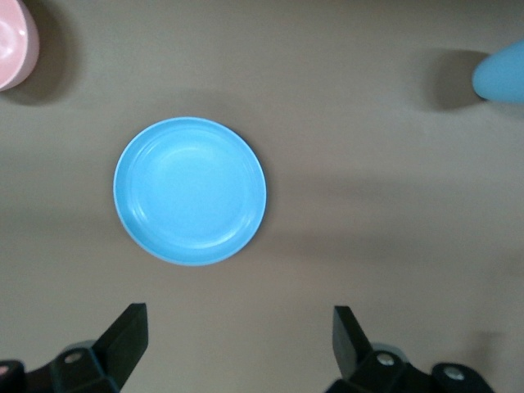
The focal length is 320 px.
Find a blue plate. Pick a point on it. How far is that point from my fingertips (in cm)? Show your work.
Where the fingertips would meet: pixel (243, 313), depth: about 16.4 cm
Blue plate: pixel (190, 183), depth: about 42.7 cm
Ahead = object depth - fingertip depth = 42.7 - 16.4 = 26.3 cm
Right of the fingertips: about -8.9 cm
Down from the fingertips: about -7.9 cm
Distance = sqrt(ahead^2 + right^2 + down^2) = sqrt(26.3^2 + (-8.9)^2 + (-7.9)^2) = 28.9 cm
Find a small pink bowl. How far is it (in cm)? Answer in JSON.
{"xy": [24, 34], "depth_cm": 33.5}
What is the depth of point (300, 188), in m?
0.440
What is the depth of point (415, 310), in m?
0.491
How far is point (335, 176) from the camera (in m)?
0.438
